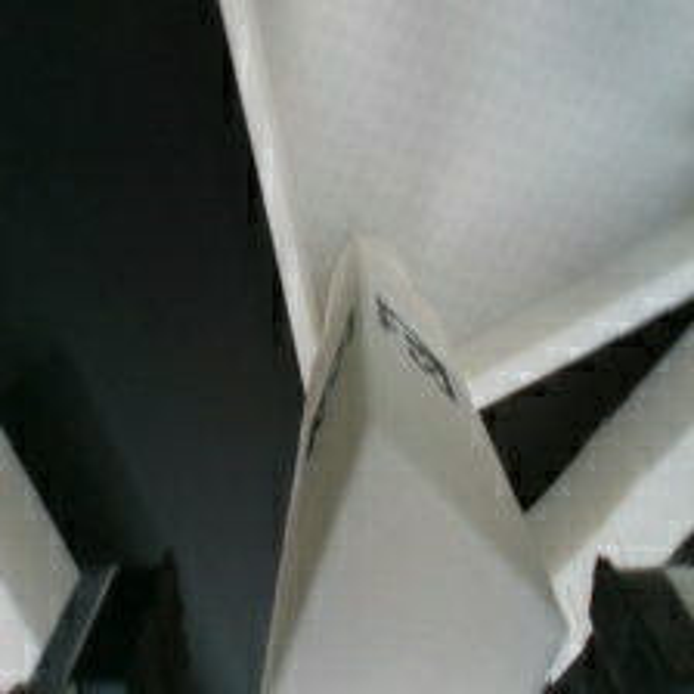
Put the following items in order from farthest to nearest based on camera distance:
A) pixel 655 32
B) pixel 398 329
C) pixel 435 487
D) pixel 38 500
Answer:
1. pixel 38 500
2. pixel 655 32
3. pixel 398 329
4. pixel 435 487

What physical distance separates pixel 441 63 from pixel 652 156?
8.3 cm

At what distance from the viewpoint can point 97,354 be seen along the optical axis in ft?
0.65

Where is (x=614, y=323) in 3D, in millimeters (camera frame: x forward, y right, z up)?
(170, 91, 3)

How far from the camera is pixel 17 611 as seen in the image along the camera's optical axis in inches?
7.09

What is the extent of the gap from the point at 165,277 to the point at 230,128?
42mm

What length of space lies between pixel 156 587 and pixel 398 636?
40 millimetres

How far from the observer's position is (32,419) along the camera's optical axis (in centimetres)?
20.1

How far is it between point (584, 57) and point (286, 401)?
13.5 cm

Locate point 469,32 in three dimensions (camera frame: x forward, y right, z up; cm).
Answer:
(18.0, 4.3, 6.4)

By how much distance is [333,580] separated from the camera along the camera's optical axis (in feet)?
0.20

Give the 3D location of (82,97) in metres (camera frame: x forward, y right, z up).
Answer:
(0.183, -0.101, 0.051)

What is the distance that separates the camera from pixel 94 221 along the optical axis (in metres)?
0.19

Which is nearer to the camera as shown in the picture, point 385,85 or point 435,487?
point 435,487

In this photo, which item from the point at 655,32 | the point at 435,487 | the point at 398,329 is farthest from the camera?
the point at 655,32

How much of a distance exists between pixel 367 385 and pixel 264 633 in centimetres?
16.6

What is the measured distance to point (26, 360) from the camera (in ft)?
0.65

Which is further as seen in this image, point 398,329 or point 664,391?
point 664,391

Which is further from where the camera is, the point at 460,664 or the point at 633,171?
the point at 633,171

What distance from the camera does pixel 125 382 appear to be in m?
0.20

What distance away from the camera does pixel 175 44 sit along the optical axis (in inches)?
7.11

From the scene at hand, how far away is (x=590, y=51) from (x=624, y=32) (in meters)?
0.01

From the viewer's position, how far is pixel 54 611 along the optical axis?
0.631ft
